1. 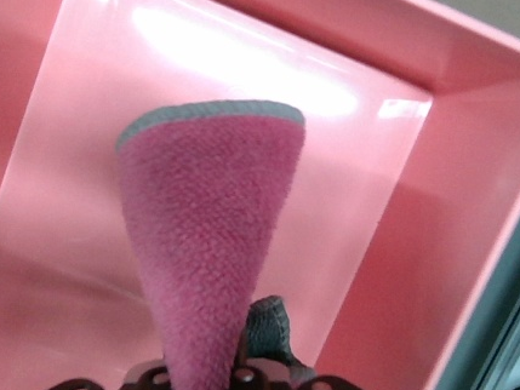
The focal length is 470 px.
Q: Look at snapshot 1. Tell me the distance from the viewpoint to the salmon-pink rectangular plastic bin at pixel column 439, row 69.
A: Roughly 234mm
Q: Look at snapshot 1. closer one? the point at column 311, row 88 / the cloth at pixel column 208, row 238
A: The cloth at pixel column 208, row 238
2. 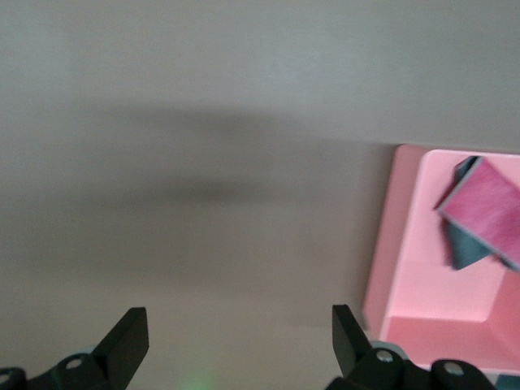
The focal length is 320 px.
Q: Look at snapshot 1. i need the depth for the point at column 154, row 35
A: Roughly 253mm
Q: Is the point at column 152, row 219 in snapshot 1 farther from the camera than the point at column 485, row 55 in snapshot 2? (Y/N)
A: N
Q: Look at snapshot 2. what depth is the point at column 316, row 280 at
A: Roughly 533mm
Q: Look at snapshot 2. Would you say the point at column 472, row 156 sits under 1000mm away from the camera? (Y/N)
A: Y
